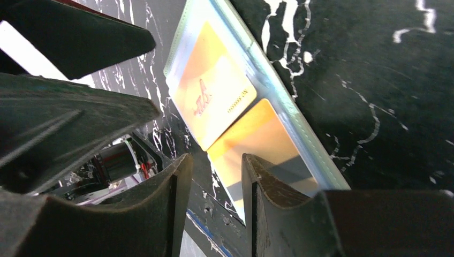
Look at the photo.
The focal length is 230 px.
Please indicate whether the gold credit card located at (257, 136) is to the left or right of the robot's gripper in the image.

right

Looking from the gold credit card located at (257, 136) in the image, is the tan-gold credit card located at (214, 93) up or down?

up

